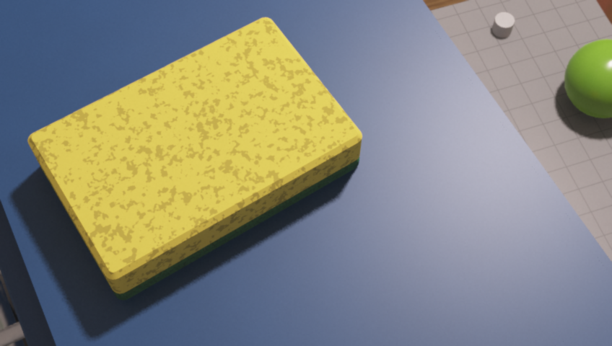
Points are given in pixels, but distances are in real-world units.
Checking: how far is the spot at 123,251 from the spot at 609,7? Approximately 1794 millimeters.
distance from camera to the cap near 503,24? Approximately 861 millimeters.
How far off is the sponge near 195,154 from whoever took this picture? Approximately 350 millimeters.
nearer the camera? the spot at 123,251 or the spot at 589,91 The spot at 123,251.
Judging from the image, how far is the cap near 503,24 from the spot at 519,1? Approximately 51 millimeters.
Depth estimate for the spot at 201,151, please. Approximately 351 millimeters.
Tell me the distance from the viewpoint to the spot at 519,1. Approximately 896 millimeters.
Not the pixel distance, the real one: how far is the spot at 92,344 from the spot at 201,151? Approximately 85 millimeters.
